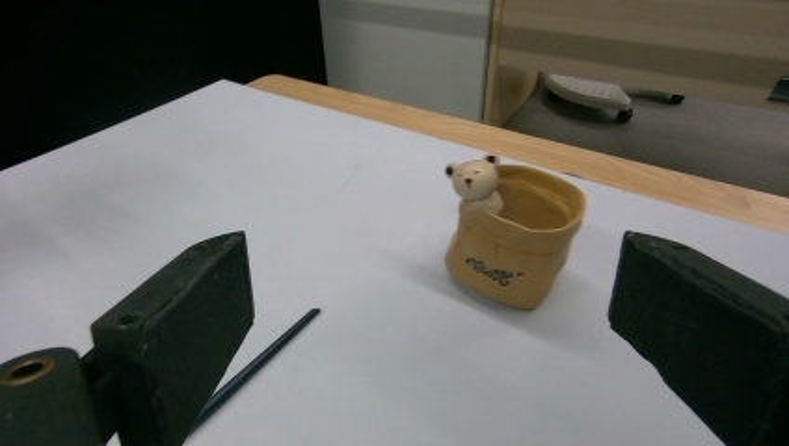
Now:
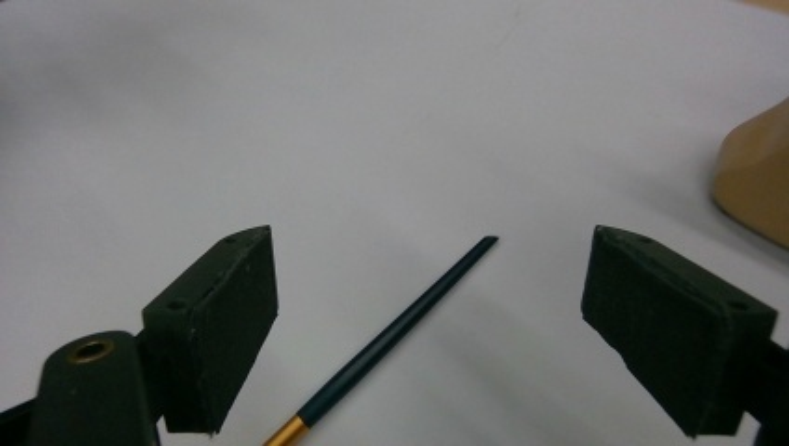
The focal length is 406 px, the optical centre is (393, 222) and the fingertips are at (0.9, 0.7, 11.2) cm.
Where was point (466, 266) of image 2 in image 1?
[292, 333]
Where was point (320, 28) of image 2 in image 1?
[224, 181]
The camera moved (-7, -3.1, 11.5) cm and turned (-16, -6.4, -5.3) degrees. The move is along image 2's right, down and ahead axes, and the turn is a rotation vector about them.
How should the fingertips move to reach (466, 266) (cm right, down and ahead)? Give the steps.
Same point in image 1: (292, 333)
Lens distortion: small
Without the rotation = (292, 333) rotated by (16, 6.4, 5.3) degrees = (338, 209)
Disparity in x = 338 - 466 = -128 px
Pixels from centre = 338 - 393 = -55 px
Depth = (focal length × move right - pixels from centre × move ahead) / disparity = (406 × (-7) - (-55) × 11.5) / (-128) = (-2842 - (-632.5)) / (-128) = -2209.5 / (-128) = 17.3 cm
Right of the camera = (x - centre x) × depth / focal length = (466 - 393) × 17.3 / 406 = 3.1 cm
Down from the camera = (y - centre y) × depth / focal length = (266 - 222) × 17.3 / 406 = 1.9 cm
Offset = (right, down, depth) - fingertips = (3.1, 1.9, 17.3) - (0.9, 0.7, 11.2) = (2.2, 1.2, 6.1) cm
Between the fingers? no
